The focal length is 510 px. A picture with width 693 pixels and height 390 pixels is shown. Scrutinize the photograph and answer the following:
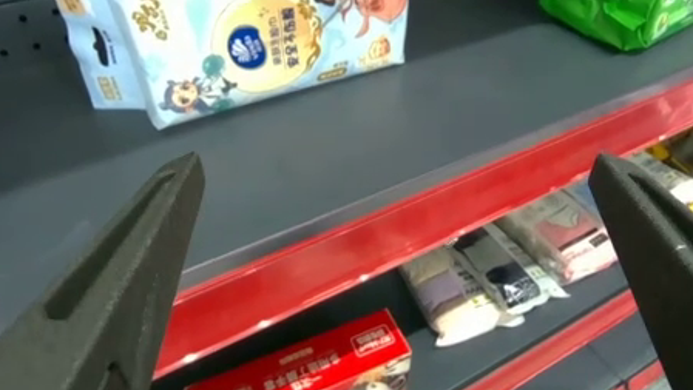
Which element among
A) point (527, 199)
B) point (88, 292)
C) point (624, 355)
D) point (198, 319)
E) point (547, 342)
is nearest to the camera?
point (88, 292)

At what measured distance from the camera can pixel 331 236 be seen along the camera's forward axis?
29.9cm

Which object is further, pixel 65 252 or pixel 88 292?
pixel 65 252

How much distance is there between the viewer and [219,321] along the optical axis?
0.939 feet

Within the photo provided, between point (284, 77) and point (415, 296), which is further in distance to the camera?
point (415, 296)

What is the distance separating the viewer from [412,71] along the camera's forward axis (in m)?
0.428

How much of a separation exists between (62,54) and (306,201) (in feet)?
1.018

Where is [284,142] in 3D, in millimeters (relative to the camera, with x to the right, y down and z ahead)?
(-43, -37, 362)

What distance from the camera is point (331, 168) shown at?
337mm

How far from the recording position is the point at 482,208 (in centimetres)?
34.6

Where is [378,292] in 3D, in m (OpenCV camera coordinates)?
(0.051, 0.149, 0.775)

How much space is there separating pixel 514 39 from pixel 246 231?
32.0 centimetres

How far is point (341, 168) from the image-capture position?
33.6 centimetres

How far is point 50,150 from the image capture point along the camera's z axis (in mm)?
370

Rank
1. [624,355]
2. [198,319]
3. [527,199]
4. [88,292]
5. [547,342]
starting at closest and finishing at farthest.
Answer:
[88,292] < [198,319] < [527,199] < [547,342] < [624,355]

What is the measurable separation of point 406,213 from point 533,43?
0.810 feet

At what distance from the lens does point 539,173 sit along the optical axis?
359 mm

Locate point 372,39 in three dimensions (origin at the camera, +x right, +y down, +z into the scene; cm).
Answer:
(2.2, -12.4, 39.8)

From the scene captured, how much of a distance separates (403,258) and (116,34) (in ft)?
0.826

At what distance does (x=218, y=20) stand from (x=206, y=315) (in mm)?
191

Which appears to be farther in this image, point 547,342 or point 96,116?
point 547,342

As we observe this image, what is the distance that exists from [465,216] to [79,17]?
30.4cm

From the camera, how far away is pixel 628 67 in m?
0.420
